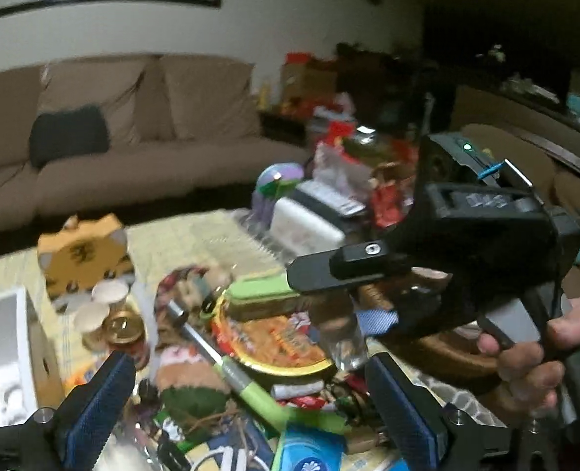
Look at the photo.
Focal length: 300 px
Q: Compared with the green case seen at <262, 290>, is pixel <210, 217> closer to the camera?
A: No
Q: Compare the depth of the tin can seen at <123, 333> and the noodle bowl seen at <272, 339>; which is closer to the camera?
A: The tin can
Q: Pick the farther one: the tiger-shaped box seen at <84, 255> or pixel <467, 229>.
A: The tiger-shaped box seen at <84, 255>
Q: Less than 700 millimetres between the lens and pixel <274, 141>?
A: No
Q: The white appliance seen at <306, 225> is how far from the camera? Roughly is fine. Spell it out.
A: Five hundred twenty-seven millimetres
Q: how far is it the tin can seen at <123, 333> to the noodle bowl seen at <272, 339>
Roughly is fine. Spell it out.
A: One hundred sixty-four millimetres
